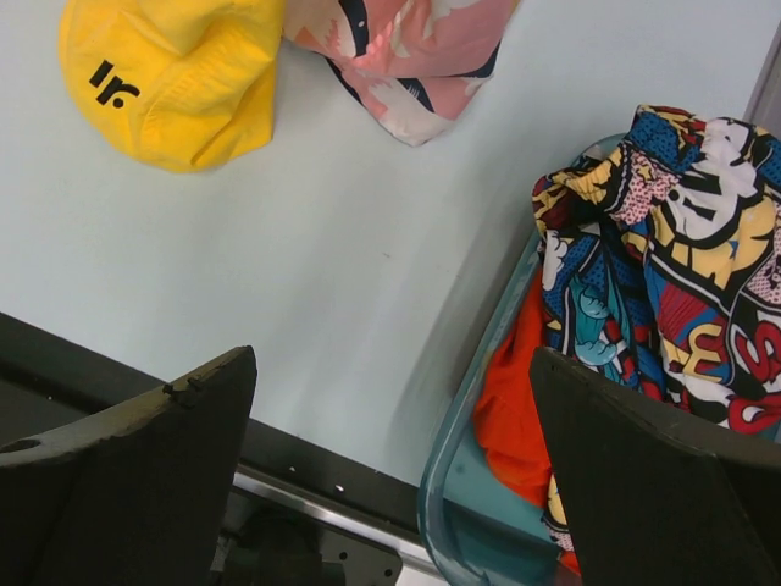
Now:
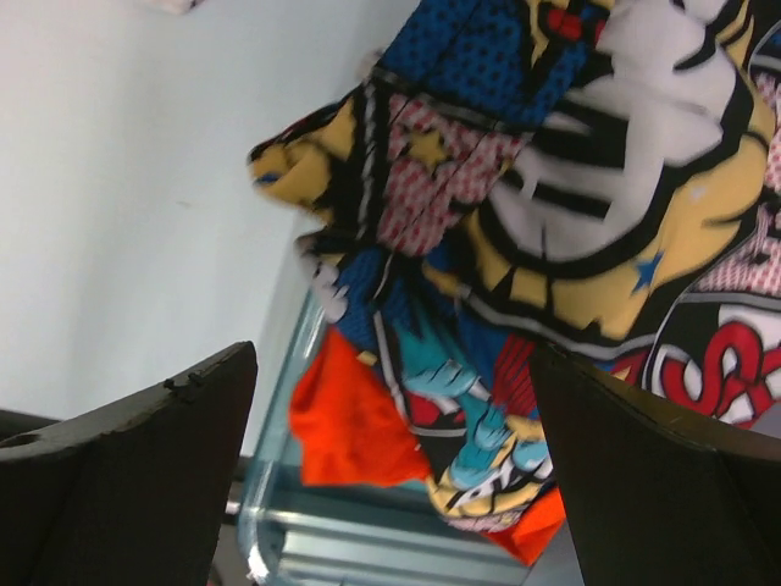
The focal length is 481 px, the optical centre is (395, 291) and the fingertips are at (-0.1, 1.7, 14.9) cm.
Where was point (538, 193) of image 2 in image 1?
[685, 202]
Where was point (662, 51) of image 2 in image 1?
[724, 157]
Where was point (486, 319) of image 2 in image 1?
[660, 266]
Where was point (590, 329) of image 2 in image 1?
[710, 278]
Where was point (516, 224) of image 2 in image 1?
[676, 215]
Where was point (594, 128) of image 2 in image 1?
[706, 178]
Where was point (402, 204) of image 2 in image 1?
[634, 193]
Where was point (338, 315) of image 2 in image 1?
[550, 287]
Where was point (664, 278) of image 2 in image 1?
[737, 265]
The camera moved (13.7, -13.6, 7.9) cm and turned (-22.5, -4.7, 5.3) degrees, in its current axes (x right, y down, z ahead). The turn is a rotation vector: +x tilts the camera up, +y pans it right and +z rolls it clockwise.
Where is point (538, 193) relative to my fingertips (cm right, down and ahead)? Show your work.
Same point in image 1: (685, 202)
Lens distortion: small
Without the rotation = (685, 202) rotated by (22.5, 4.7, -5.3) degrees = (784, -74)
Disparity in y = -74 − 193 = -267 px
Pixels from centre = -74 − 291 = -365 px
Depth = (focal length × move down − pixels from centre × move ahead) / disparity = (481 × (-13.6) − (-365) × 7.9) / (-267) = (-6541.6 − (-2883.5)) / (-267) = -3658.1 / (-267) = 13.7 cm
Right of the camera = (x − centre x) × depth / focal length = (538 − 395) × 13.7 / 481 = 4.1 cm
Down from the camera = (y − centre y) × depth / focal length = (193 − 291) × 13.7 / 481 = -2.8 cm
Offset = (right, down, depth) − fingertips = (4.1, -2.8, 13.7) − (-0.1, 1.7, 14.9) = (4.2, -4.5, -1.2) cm
If I closed now, would that point be between the fingertips? no
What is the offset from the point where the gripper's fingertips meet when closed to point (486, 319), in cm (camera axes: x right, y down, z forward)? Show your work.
Same point in image 1: (660, 266)
Lens distortion: small
Without the rotation = (660, 266) rotated by (22.5, 4.7, -5.3) degrees = (737, 22)
Disparity in y = 22 − 319 = -297 px
Pixels from centre = 22 − 291 = -269 px
Depth = (focal length × move down − pixels from centre × move ahead) / disparity = (481 × (-13.6) − (-269) × 7.9) / (-297) = (-6541.6 − (-2125.1)) / (-297) = -4416.5 / (-297) = 14.9 cm
Right of the camera = (x − centre x) × depth / focal length = (486 − 395) × 14.9 / 481 = 2.8 cm
Down from the camera = (y − centre y) × depth / focal length = (319 − 291) × 14.9 / 481 = 0.9 cm
Offset = (right, down, depth) − fingertips = (2.8, 0.9, 14.9) − (-0.1, 1.7, 14.9) = (2.9, -0.8, 0.0) cm
If I closed now, would that point be between the fingertips? maybe
